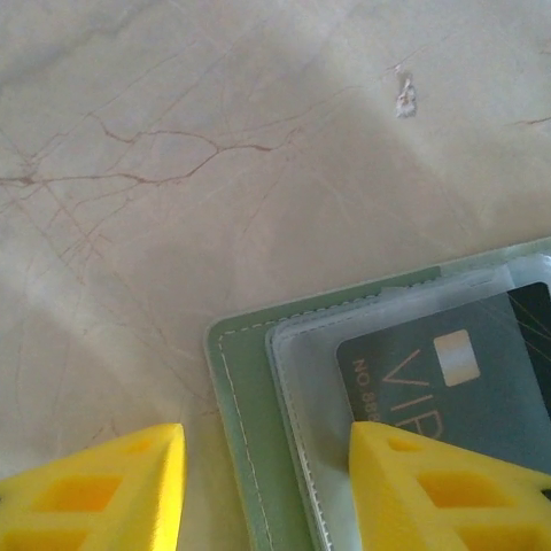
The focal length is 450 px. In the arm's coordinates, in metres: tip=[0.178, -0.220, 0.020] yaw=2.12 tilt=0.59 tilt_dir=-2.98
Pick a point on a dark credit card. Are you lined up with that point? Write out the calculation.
Dark credit card: pixel (482, 396)
Where the gripper would land: (260, 440)
Error right in the picture ≈ 0.050 m
Error up in the picture ≈ 0.008 m
Picture right, in the arm's axes = (cos(yaw), sin(yaw)) = (cos(2.12), sin(2.12)) = (-0.522, 0.853)
Picture up, in the arm's axes = (-sin(yaw), cos(yaw)) = (-0.853, -0.522)
Move = error right * picture right + error up * picture up = 0.050 * (-0.522, 0.853) + 0.008 * (-0.853, -0.522) = (-0.033, 0.038) m
New position = tip + move = (0.178, -0.220) + (-0.033, 0.038) = (0.145, -0.182) m
Length of the move = sqrt((-0.033)^2 + 0.038^2) = 0.050 m
Lined up (within 0.02 m)? 0.050 >= 0.02, so no
